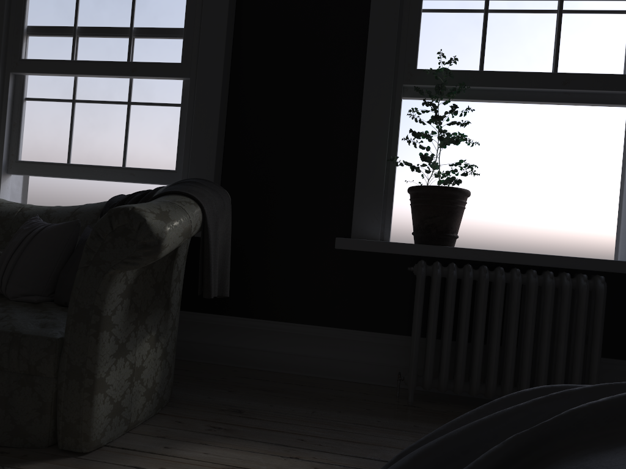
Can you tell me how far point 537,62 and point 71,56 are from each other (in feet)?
10.2

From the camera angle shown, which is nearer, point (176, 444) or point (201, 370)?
point (176, 444)

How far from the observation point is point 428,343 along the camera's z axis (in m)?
3.07

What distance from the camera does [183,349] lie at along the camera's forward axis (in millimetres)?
3678

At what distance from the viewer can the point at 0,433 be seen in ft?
6.70

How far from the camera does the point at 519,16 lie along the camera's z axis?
129 inches

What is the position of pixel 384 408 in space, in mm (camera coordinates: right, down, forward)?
(387, 889, 2943)

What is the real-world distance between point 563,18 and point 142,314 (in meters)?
2.93

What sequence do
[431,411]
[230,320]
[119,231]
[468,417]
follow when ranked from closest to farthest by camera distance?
1. [468,417]
2. [119,231]
3. [431,411]
4. [230,320]

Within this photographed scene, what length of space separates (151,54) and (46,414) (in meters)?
2.56

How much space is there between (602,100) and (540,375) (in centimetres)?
167

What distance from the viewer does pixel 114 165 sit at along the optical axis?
12.5 ft

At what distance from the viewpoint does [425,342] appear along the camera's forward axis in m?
3.43

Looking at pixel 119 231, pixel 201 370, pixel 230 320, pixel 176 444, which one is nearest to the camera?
pixel 119 231

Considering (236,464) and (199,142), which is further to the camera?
(199,142)

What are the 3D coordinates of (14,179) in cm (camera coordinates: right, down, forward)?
(-230, -51, 418)

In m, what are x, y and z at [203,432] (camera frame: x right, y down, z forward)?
(-0.48, 0.81, 2.35)

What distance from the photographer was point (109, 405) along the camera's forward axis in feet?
6.91

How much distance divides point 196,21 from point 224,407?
2509 mm

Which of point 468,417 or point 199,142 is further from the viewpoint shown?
point 199,142

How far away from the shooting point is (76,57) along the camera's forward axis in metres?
3.80

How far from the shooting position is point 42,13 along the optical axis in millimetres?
3858

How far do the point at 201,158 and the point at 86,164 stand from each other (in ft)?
2.94
